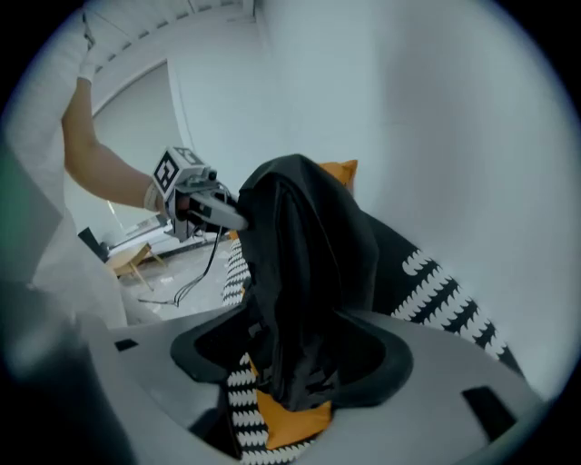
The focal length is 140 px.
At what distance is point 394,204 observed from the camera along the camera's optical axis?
33.7 cm

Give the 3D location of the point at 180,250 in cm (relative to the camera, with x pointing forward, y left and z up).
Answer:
(166.8, 161.8, -23.5)

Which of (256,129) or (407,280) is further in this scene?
(256,129)

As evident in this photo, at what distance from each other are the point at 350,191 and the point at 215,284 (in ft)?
5.05

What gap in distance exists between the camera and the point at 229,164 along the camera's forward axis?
1.24 metres

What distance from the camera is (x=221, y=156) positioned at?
1176 millimetres

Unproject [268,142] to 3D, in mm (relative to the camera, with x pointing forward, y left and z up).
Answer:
(1186, 226, 902)

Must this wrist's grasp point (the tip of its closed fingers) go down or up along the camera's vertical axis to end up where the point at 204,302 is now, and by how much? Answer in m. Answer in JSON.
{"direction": "down", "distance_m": 0.674}

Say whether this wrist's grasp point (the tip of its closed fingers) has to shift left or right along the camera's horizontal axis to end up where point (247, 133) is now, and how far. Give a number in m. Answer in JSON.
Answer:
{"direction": "left", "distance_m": 0.415}

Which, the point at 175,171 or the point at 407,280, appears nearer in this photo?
the point at 175,171

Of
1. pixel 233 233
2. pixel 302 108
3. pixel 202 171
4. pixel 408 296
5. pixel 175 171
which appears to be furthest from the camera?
pixel 233 233

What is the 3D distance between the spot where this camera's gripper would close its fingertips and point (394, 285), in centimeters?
34.0

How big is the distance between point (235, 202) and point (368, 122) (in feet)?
1.48

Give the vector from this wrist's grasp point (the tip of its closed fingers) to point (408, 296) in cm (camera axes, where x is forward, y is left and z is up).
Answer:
(14.7, -28.8, -9.7)

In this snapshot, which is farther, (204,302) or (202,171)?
(204,302)

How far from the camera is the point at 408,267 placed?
272mm

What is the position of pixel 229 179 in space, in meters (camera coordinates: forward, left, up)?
(1.310, 0.652, 0.575)

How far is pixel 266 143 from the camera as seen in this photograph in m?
1.19

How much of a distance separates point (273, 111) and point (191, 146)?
2.911ft

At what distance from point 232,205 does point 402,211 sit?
421 mm

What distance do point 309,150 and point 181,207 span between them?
32.31 inches

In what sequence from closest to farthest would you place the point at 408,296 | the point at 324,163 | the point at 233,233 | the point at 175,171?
the point at 175,171 < the point at 408,296 < the point at 324,163 < the point at 233,233

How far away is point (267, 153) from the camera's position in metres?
1.24

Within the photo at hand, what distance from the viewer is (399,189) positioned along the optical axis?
0.998ft

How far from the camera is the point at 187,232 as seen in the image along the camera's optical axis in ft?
0.70

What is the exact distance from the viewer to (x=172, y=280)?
1.39 metres

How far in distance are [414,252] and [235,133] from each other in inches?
61.07
